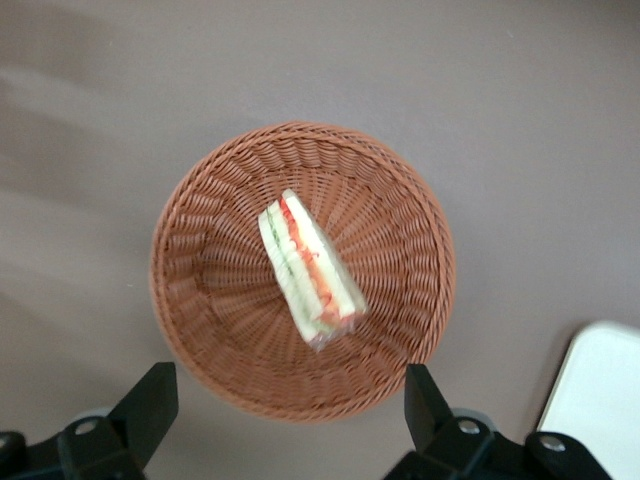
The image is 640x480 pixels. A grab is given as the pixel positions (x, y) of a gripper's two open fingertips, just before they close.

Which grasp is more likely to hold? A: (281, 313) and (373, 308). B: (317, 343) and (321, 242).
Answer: A

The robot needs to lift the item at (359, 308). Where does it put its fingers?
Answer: [[275, 319], [364, 268]]

